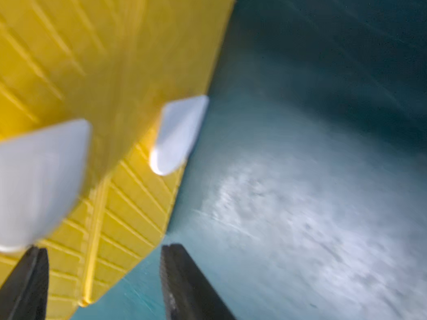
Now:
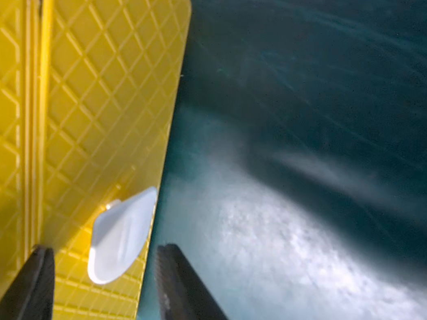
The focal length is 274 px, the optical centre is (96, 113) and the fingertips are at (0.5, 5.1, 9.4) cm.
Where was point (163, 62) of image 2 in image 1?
out of view
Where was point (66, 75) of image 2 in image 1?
out of view
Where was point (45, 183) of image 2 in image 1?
[131, 63]
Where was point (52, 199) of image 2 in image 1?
[133, 82]
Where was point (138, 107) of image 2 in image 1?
[201, 20]
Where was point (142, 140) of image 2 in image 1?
[199, 52]
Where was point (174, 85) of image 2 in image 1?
[227, 8]
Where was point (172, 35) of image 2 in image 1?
out of view
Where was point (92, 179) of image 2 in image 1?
[162, 80]
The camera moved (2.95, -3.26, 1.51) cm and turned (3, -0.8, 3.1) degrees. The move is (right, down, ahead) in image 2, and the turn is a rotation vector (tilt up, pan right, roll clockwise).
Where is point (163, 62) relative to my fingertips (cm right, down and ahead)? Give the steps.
In image 1: out of view, so can't triangulate
Estimated depth ≈ 10.8 cm
Right of the camera = (x − centre x) × depth ÷ focal length = (163 − 96) × 10.8 ÷ 274 = 2.6 cm
Down from the camera = (y − centre y) × depth ÷ focal length = (62 − 113) × 10.8 ÷ 274 = -2.0 cm
From the fingertips = (right, down, depth) − fingertips = (2.6, -2.0, 10.8) − (0.5, 5.1, 9.4) = (2.1, -7.1, 1.4) cm
Would closing now pinch that exact spot? no
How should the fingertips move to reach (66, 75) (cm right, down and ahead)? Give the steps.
In image 1: out of view, so can't triangulate
Estimated depth ≈ 7.8 cm
Right of the camera = (x − centre x) × depth ÷ focal length = (66 − 96) × 7.8 ÷ 274 = -0.9 cm
Down from the camera = (y − centre y) × depth ÷ focal length = (75 − 113) × 7.8 ÷ 274 = -1.1 cm
From the fingertips = (right, down, depth) − fingertips = (-0.9, -1.1, 7.8) − (0.5, 5.1, 9.4) = (-1.4, -6.2, -1.6) cm
Would closing now pinch that exact spot? no
